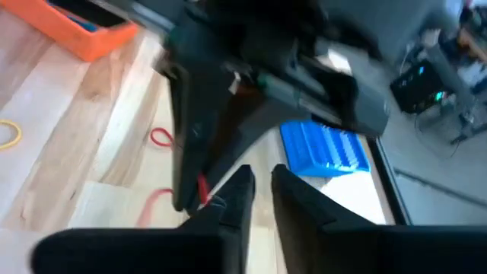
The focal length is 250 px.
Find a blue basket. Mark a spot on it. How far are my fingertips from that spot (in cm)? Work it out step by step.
Where the fingertips would meet: pixel (266, 177), depth ≈ 10.9 cm
Blue basket: pixel (325, 153), depth ≈ 41.3 cm
Ahead = object depth − fingertip depth = 41.3 − 10.9 = 30.4 cm
Right of the fingertips ≈ 12.8 cm
Down from the fingertips ≈ 1.2 cm
Distance = √(ahead² + right² + down²) = √(30.4² + 12.8² + 1.2²) = 33.0 cm
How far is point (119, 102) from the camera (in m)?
0.290
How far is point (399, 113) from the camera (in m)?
2.793
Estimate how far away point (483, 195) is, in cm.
265.6
